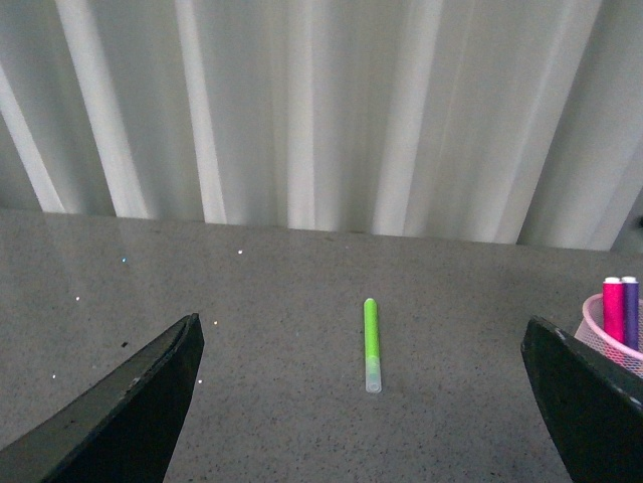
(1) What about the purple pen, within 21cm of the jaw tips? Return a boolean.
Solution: False
